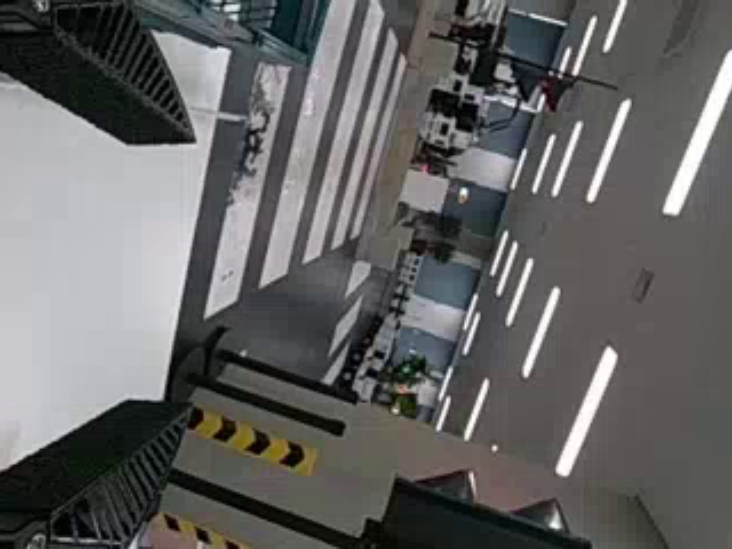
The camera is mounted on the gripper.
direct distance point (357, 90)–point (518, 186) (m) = 9.9
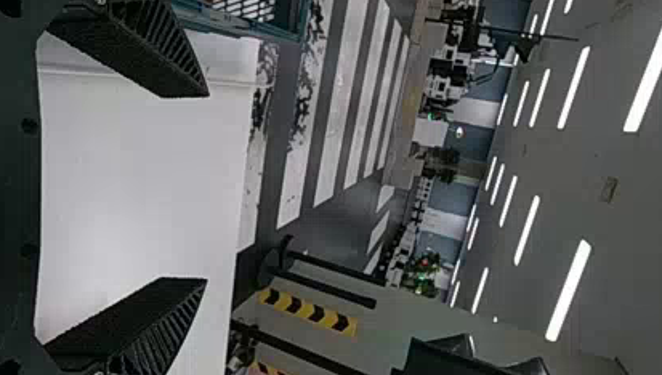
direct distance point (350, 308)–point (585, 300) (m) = 2.4
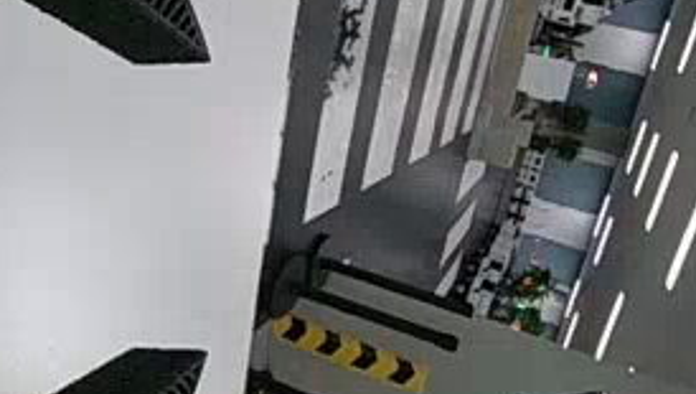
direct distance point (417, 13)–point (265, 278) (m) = 1.9
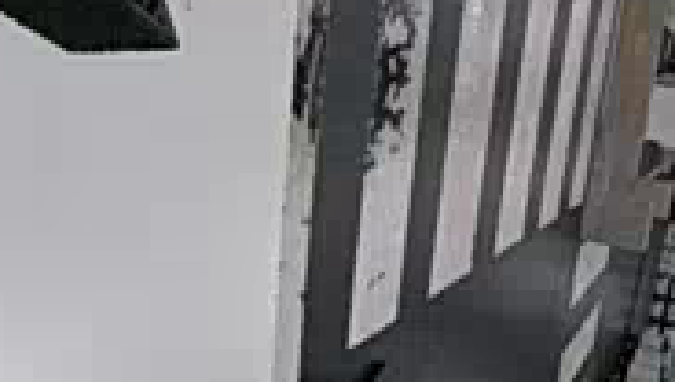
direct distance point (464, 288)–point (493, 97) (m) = 0.9
